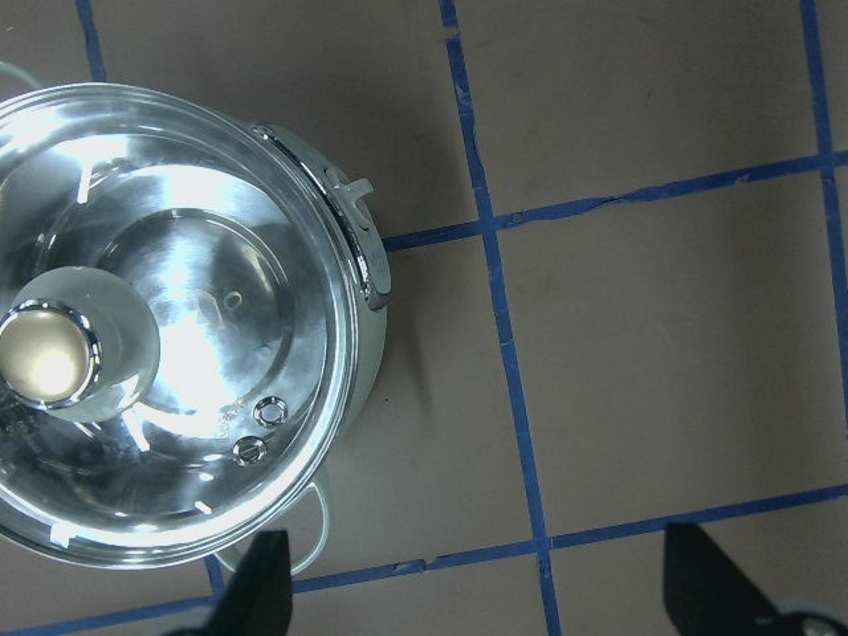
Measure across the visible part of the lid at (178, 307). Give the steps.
Real span ≈ 23.2 cm
Edges: (178, 100), (178, 561)
Apparent span = 561 − 100 = 461 px
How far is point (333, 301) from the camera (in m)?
0.309
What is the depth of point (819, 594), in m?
0.454
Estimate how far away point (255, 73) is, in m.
0.416
